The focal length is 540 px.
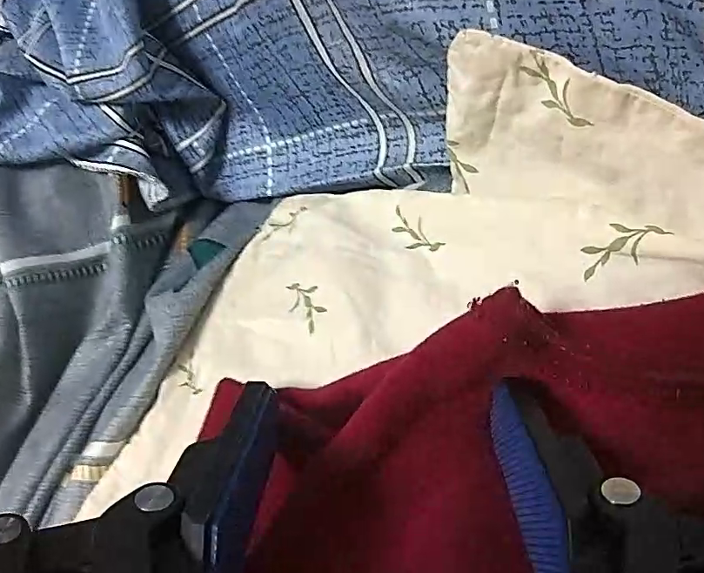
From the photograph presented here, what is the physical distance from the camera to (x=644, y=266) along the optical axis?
12.1cm

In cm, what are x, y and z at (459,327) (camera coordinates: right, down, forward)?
(2.5, 1.0, 12.4)

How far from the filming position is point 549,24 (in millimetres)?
133

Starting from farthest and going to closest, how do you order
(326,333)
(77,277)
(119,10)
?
(77,277)
(119,10)
(326,333)

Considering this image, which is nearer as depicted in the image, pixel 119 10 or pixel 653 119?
pixel 653 119

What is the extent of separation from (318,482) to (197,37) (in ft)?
0.719

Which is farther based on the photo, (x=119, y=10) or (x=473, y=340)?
(x=119, y=10)

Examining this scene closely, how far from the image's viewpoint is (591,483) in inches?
3.05

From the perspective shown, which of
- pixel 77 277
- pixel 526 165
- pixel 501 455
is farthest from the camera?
pixel 77 277

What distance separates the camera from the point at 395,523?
0.106 metres

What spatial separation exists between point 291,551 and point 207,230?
0.195 metres

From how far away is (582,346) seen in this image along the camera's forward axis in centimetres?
11.1

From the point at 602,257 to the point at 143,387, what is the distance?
0.556ft

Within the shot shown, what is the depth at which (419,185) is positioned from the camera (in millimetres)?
205

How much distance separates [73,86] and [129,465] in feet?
0.658

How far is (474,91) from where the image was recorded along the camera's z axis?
14.6 cm

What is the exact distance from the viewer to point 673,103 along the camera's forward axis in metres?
0.114

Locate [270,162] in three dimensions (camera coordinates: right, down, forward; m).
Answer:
(-0.042, -0.063, 0.267)

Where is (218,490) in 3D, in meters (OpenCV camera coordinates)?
(-0.022, 0.034, 0.084)

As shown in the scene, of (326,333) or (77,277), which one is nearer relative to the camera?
(326,333)

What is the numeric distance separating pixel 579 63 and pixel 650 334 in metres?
0.081

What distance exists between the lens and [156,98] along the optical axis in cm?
24.5

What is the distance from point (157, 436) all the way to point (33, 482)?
0.082 metres
